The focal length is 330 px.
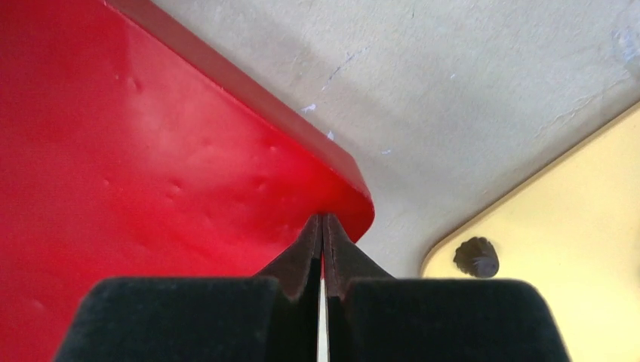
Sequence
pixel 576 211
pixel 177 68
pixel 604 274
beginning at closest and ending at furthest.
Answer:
pixel 177 68 → pixel 576 211 → pixel 604 274

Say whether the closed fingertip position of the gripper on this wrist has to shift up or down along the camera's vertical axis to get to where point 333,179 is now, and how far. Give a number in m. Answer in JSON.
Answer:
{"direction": "up", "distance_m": 0.018}

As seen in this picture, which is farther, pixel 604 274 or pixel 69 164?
pixel 604 274

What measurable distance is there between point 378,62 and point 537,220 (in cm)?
15.7

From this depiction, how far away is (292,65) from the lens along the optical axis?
0.614ft

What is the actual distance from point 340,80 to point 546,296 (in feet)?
0.752

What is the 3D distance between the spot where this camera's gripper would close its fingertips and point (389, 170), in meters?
0.080

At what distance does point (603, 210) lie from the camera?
0.228 m

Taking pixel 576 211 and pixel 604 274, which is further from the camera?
pixel 604 274

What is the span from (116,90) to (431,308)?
0.463ft

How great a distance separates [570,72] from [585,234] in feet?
0.385

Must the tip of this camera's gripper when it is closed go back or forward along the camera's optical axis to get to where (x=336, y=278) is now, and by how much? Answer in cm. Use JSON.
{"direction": "back", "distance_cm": 7.0}

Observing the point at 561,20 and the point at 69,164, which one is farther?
the point at 561,20

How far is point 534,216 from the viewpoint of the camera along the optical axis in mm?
227

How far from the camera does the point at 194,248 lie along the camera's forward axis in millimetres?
154

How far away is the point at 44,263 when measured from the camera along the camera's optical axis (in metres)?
0.155

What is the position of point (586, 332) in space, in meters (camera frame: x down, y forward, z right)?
(0.121, 0.269, 0.216)

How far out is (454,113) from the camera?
0.660 feet

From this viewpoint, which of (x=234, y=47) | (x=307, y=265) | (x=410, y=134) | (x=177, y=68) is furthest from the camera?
(x=410, y=134)

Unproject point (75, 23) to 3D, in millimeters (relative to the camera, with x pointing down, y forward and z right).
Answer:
(-59, 118, -91)

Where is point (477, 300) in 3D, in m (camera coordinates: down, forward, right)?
(0.012, 0.033, 0.015)

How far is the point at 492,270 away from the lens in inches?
8.79

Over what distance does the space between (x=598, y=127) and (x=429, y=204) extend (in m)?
0.118

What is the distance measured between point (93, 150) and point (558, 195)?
271 millimetres

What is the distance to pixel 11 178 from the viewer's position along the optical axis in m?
0.142

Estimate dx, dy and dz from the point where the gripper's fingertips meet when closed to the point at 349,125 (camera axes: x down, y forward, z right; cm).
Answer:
(-5.2, 5.1, 1.6)

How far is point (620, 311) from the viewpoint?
10.32 inches
